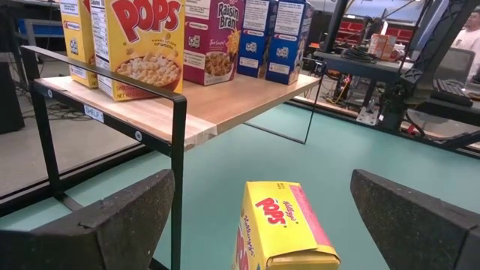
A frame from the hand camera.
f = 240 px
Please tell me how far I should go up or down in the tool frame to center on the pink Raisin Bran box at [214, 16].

Up: 9.3 cm

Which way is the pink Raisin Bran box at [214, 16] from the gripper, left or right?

Left

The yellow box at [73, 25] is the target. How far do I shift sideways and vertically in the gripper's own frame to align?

Left: 17.1 cm and up: 7.8 cm

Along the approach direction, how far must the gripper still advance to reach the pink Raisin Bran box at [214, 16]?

~21.8 cm

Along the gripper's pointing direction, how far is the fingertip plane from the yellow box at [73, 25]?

~15.4 cm

